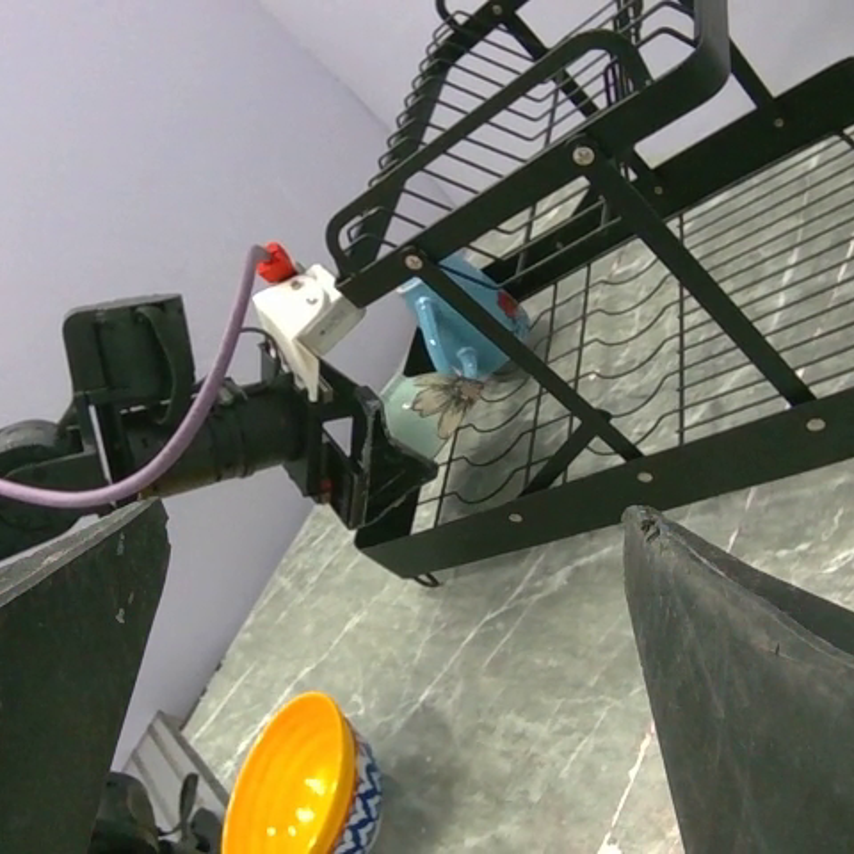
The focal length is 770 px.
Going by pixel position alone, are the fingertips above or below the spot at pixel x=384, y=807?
above

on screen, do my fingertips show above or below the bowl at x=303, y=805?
above

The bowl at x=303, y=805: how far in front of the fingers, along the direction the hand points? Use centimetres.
5.4

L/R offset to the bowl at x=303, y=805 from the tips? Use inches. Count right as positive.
-2.8

